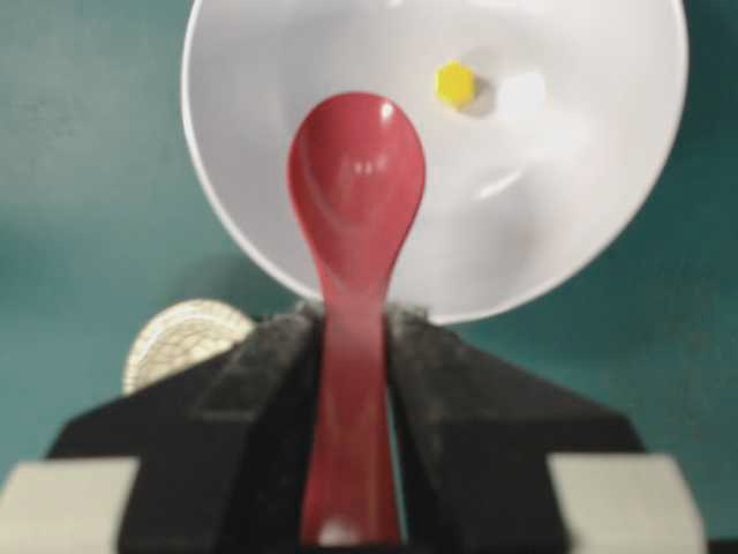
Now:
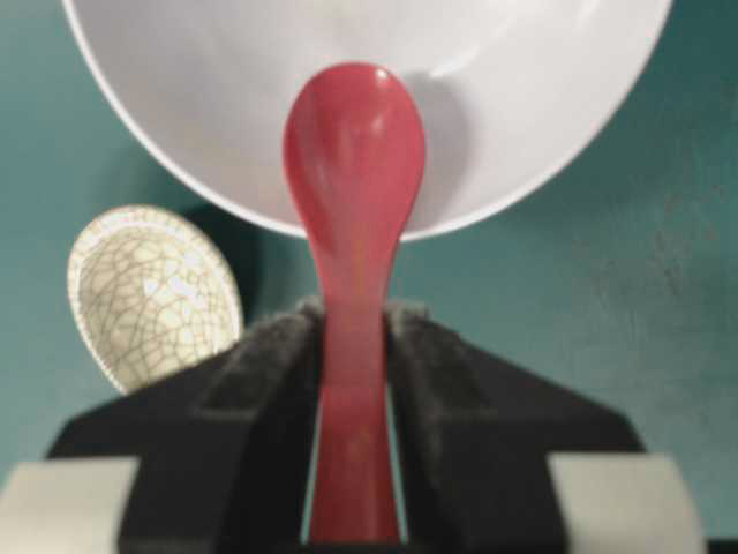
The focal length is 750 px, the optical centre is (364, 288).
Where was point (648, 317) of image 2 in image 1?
[675, 461]
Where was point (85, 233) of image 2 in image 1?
[154, 321]
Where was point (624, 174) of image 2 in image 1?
[649, 317]
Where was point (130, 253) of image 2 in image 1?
[189, 349]
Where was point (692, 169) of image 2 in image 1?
[712, 316]
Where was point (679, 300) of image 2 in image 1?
[705, 445]
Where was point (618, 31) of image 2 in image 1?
[638, 162]
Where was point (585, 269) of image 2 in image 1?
[612, 406]
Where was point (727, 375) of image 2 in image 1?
out of view
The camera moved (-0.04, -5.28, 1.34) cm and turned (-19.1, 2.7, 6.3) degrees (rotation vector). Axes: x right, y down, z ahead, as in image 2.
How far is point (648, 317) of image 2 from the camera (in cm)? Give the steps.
Same point in image 1: (675, 461)
Lens distortion: small
Corrected for the turn = (675, 461) rotated by (19.1, -2.7, -6.3) degrees = (633, 175)
Parallax in y = 175 - 317 = -142 px
Pixels from centre = 175 - 288 = -113 px
Depth = (focal length * move down - pixels from centre * move ahead) / parallax = (750 * (-5.28) - (-113) * 1.34) / (-142) = (-3960 - (-151.42)) / (-142) = -3808.58 / (-142) = 26.8 cm
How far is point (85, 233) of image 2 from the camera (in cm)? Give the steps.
Same point in image 1: (154, 321)
Lens distortion: small
Corrected for the turn = (154, 321) rotated by (19.1, -2.7, -6.3) degrees = (97, 91)
Parallax in y = 91 - 233 = -142 px
Pixels from centre = 91 - 288 = -197 px
Depth = (focal length * move down - pixels from centre * move ahead) / parallax = (750 * (-5.28) - (-197) * 1.34) / (-142) = (-3960 - (-263.98)) / (-142) = -3696.02 / (-142) = 26.0 cm
